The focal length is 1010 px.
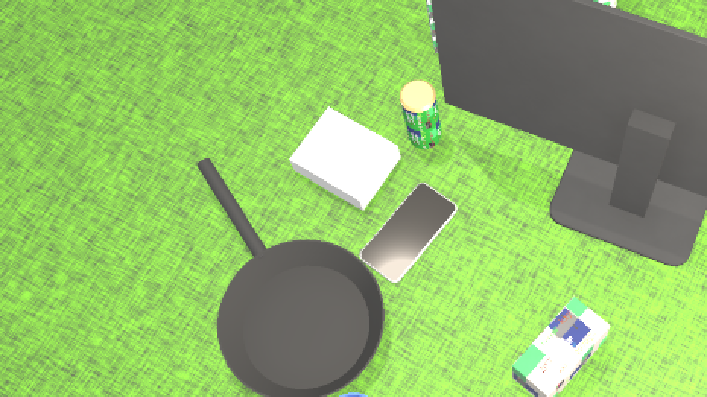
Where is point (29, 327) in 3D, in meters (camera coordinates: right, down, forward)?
(-0.476, 0.192, 1.563)

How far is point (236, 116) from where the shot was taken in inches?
64.92

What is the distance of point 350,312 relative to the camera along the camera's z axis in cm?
149.3

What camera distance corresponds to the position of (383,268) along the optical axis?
1506mm

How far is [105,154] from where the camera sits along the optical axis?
1.657 m

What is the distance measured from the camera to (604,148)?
4.557 ft

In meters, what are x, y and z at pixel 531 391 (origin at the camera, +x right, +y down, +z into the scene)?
(0.247, 0.270, 1.393)

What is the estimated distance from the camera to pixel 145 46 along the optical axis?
5.654 feet

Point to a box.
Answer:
(560, 352)

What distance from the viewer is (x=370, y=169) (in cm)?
153.0

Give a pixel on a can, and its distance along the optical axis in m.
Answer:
[421,113], 1.463 m

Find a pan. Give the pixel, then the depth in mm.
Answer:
(295,312), 1505 mm

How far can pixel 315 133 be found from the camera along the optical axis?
5.141 feet
